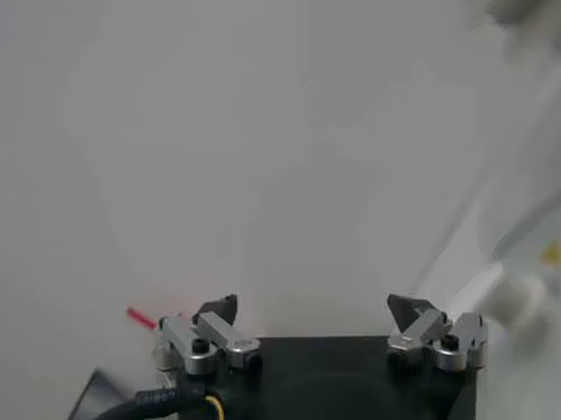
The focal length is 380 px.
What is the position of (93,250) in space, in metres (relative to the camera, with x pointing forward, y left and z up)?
(0.745, 0.367, -0.080)

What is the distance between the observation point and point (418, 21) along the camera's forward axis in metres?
0.634

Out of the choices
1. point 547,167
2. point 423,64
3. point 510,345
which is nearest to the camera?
point 510,345

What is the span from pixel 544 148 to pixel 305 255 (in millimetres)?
405

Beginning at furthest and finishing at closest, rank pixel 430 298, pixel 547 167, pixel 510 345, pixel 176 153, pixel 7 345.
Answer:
pixel 7 345
pixel 176 153
pixel 430 298
pixel 547 167
pixel 510 345

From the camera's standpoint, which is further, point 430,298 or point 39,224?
point 39,224

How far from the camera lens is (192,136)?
2.295 ft

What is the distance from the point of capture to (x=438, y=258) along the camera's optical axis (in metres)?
0.644

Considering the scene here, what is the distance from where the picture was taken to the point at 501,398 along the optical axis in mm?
329

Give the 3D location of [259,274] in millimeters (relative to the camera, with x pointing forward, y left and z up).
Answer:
(708, 38, -121)

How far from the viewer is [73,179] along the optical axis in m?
0.735

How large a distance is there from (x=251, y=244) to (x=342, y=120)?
28.0 centimetres

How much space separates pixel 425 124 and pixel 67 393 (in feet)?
2.905

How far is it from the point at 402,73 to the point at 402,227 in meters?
0.269

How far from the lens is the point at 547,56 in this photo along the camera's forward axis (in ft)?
2.032

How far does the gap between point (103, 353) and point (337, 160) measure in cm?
60.4

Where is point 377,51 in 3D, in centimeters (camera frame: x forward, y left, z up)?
(64.6, -16.9, 27.4)

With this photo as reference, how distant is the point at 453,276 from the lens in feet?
1.805

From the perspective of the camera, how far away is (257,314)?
71.6 centimetres

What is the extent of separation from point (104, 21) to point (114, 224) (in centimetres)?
37.6

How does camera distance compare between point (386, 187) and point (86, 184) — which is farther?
point (86, 184)

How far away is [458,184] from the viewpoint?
2.120 ft

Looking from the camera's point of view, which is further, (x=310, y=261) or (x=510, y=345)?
(x=310, y=261)
